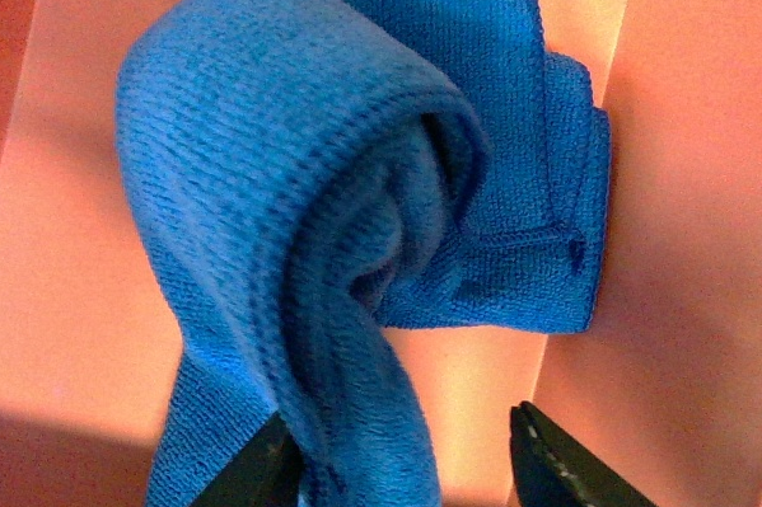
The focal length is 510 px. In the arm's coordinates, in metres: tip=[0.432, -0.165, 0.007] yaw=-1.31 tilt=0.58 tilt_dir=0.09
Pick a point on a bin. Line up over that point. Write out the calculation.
Bin: at (51, 283)
Spot straight below the gripper: (394, 415)
Gap right in the image ≈ -0.105 m
Gap up in the image ≈ 0.031 m
Image right, in the arm's axes = (cos(yaw), sin(yaw)) = (cos(-1.31), sin(-1.31)) = (0.258, -0.966)
Image up, in the arm's axes = (-sin(yaw), cos(yaw)) = (0.966, 0.258)
Move = gap right * image right + gap up * image up = -0.105 * (0.258, -0.966) + 0.031 * (0.966, 0.258) = (0.003, 0.109) m
Goal = tip + move = (0.432, -0.165) + (0.003, 0.109) = (0.435, -0.056) m
Length of the move = sqrt(0.003^2 + 0.109^2) = 0.109 m
Lined up before the move (within 0.02 m)? 0.109 >= 0.02, so no
